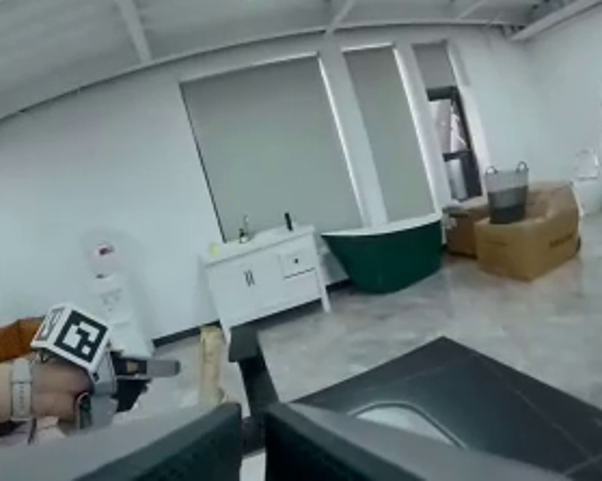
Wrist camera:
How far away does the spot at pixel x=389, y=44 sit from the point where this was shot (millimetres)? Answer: about 3549 millimetres
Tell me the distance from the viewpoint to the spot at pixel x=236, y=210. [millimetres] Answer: about 3202 millimetres
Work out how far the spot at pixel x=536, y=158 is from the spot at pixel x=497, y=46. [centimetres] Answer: about 162.2 centimetres
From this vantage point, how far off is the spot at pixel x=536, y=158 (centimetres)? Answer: about 408.0 centimetres
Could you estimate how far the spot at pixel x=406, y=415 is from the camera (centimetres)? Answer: about 47.6 centimetres
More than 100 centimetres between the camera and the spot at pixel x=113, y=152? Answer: yes
